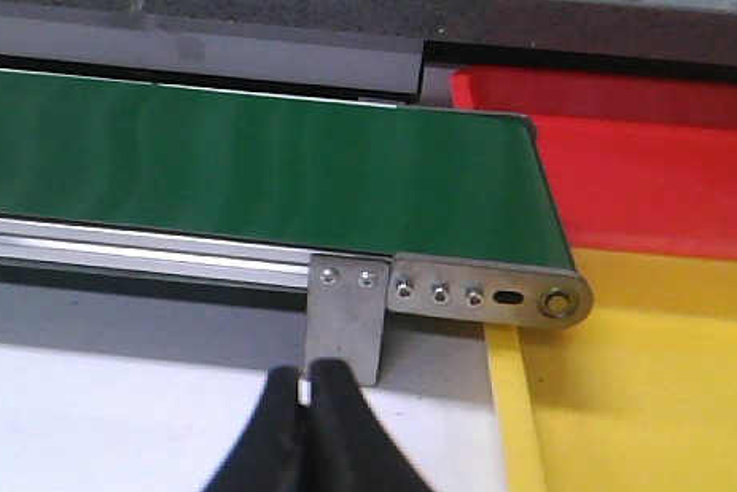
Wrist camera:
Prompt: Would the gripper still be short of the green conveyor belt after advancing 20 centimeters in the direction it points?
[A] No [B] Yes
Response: B

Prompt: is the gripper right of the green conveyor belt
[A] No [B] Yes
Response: B

